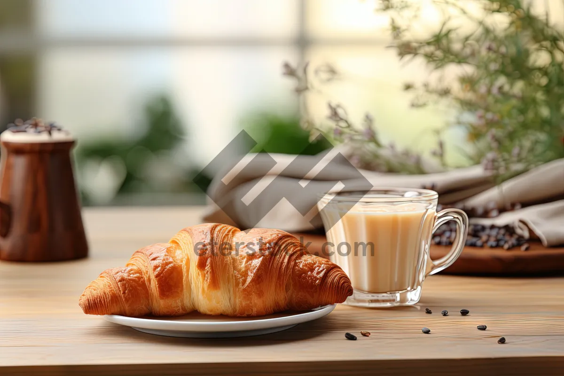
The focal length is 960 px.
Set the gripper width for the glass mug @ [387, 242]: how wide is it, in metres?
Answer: 0.090 metres.
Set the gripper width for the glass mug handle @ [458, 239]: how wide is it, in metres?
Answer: 0.023 metres.
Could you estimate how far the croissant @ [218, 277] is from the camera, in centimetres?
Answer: 57.7 centimetres.
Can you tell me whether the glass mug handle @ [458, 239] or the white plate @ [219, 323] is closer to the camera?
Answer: The white plate.
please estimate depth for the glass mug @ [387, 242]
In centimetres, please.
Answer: 63.1 centimetres.
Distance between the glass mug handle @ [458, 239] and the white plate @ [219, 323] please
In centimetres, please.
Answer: 19.7 centimetres.
